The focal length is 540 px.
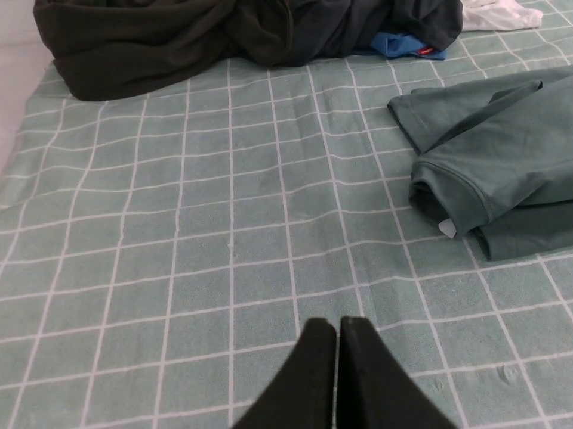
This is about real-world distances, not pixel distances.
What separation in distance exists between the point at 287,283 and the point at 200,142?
0.21m

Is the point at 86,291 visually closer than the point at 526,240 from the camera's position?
No

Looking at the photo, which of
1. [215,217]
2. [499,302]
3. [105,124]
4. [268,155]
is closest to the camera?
[499,302]

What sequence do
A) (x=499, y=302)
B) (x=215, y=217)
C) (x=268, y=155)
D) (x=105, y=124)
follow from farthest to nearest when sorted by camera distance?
(x=105, y=124), (x=268, y=155), (x=215, y=217), (x=499, y=302)

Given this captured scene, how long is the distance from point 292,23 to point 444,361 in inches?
16.61

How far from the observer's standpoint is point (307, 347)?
99 millimetres

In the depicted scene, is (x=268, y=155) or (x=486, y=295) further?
(x=268, y=155)

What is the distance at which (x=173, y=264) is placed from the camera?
43.9 centimetres

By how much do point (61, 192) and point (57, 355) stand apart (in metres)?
0.18

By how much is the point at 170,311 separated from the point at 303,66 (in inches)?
14.12

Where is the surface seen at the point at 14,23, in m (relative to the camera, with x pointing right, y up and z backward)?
(-0.389, 0.274, -0.809)

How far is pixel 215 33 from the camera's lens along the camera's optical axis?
63.8 cm

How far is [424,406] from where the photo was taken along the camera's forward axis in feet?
0.26

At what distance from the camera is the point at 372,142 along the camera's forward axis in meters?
0.52

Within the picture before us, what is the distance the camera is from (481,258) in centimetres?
40.2

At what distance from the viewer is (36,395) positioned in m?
0.37

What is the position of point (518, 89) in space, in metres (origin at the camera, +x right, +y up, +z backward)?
(0.201, 0.108, -0.455)

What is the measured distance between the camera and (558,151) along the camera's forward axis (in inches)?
16.89

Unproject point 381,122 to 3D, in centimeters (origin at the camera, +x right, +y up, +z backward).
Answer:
(9.7, 9.4, -54.6)

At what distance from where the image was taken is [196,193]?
0.50 meters

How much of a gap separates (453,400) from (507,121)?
0.802 feet

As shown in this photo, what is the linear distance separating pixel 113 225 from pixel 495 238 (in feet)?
1.04
